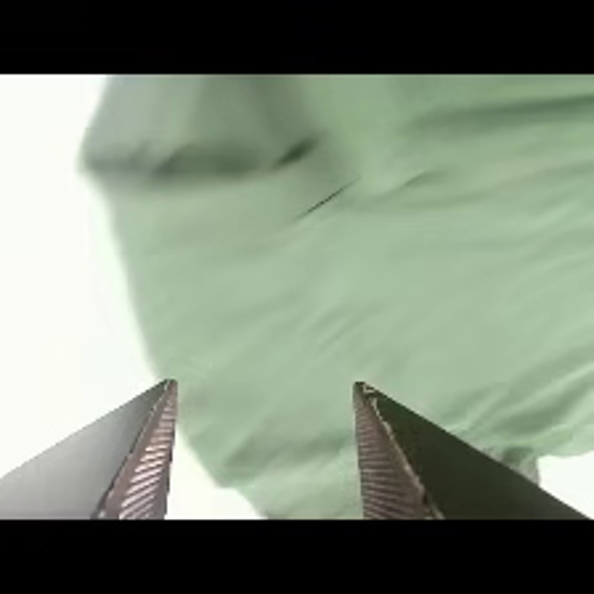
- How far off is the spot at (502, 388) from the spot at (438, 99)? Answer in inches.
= 7.3
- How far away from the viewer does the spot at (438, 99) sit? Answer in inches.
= 8.7
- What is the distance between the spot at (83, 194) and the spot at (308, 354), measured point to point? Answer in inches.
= 4.9
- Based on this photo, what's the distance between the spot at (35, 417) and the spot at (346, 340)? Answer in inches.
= 5.2
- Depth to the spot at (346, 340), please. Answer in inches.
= 11.1
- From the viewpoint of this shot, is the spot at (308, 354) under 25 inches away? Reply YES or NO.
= YES
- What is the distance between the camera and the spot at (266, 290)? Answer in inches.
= 9.8
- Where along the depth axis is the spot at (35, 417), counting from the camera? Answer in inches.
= 10.0
